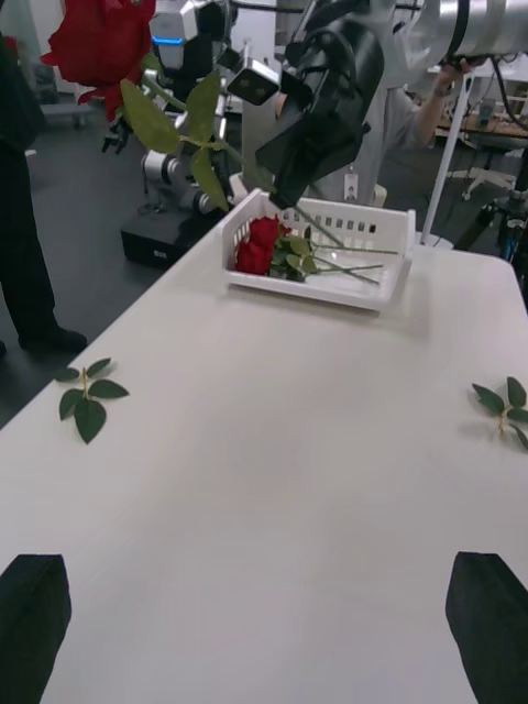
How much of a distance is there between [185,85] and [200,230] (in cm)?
72.5

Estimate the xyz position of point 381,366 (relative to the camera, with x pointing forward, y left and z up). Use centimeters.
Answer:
(69.9, -19.4, -2.4)

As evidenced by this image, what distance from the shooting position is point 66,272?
243.1 centimetres

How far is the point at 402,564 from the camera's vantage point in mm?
447

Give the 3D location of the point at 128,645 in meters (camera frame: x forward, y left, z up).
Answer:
(0.383, 0.119, -0.263)

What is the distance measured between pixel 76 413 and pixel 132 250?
2090 mm

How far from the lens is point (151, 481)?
0.518 metres

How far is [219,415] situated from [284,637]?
28.6 centimetres

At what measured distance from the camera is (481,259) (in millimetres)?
1023

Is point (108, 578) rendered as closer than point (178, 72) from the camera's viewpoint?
Yes

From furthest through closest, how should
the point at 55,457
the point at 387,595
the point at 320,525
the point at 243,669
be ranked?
the point at 55,457
the point at 320,525
the point at 387,595
the point at 243,669

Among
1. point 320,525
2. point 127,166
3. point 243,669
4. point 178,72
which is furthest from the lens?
point 127,166

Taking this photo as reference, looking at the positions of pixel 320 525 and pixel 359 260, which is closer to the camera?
pixel 320 525

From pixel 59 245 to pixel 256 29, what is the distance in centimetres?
188.0

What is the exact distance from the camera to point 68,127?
5164 millimetres

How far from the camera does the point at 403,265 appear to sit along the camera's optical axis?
0.778 metres

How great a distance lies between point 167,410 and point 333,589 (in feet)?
1.026

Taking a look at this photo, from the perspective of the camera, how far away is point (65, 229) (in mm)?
2876

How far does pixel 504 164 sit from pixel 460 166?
366mm

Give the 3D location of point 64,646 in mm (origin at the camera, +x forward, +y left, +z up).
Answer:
(381, 176, -263)

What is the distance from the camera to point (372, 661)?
37.8 centimetres

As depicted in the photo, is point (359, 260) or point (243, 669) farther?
point (359, 260)

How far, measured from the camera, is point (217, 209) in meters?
2.682
